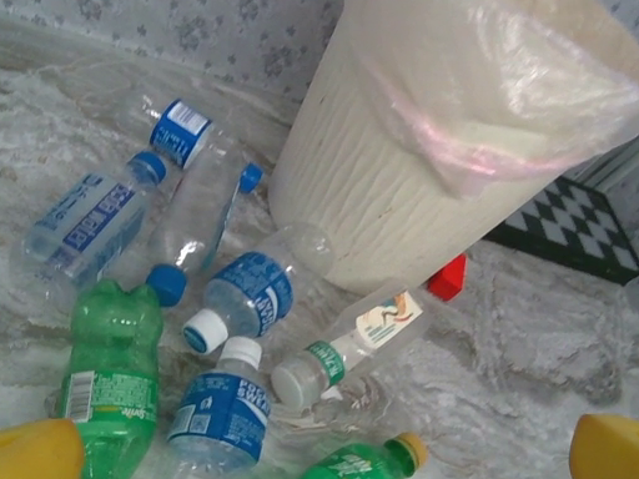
What's the white cap at 204,329's width (millimeters)? 33
Between the white cap at 204,329 and the green bottle at 109,391, which is nearer the lens? green bottle
